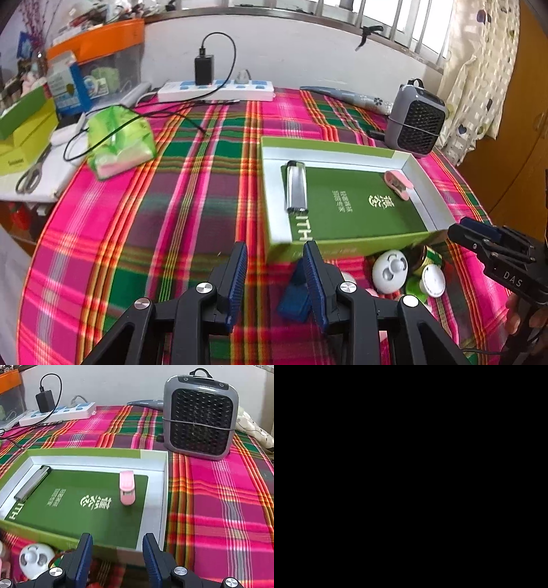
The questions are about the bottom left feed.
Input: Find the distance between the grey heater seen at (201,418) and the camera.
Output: about 235 mm
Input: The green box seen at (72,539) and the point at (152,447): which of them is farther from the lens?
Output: the point at (152,447)
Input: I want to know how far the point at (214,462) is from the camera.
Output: about 278 mm
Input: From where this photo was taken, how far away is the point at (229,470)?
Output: about 263 mm
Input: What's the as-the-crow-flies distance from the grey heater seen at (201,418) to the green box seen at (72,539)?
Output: about 228 mm
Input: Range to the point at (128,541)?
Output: about 171 mm
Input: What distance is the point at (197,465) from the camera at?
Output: about 267 mm
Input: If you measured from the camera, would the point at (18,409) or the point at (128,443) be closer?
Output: the point at (128,443)
